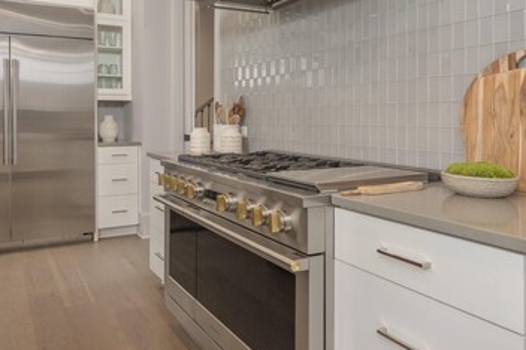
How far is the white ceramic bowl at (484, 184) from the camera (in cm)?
131.4
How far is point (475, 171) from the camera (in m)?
1.338
